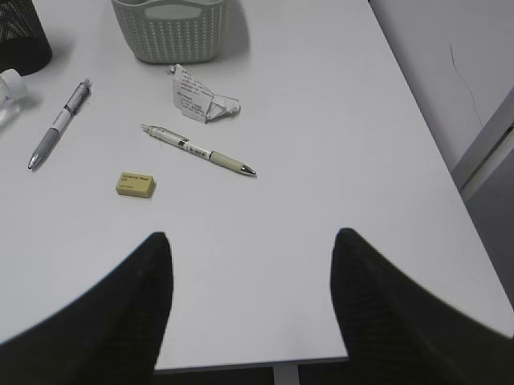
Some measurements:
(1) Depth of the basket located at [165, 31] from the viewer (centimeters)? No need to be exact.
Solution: 48 centimeters
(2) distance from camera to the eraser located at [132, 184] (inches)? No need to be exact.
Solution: 16 inches
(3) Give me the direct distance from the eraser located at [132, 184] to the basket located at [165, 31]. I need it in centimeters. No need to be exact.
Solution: 21 centimeters
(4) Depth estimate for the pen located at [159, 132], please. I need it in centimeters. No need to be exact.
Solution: 45 centimeters
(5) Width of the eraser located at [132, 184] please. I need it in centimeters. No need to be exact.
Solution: 2 centimeters
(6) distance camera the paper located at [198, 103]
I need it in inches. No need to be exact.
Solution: 18 inches
